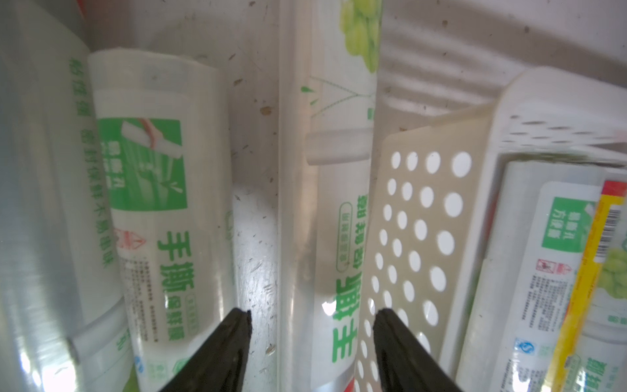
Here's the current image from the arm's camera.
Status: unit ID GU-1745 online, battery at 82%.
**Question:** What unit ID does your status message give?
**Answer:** The unit ID is GU-1745.

**Question:** What distance is point 324,89 from the camera at?
**Answer:** 8.8 cm, roughly.

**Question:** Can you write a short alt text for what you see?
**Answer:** Translucent white rolls with green printed labels lie side by side in front of two dark gripper fingers.

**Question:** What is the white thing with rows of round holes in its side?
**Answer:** A plastic basket

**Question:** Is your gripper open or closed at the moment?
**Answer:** My gripper is open, with its two dark fingers apart.

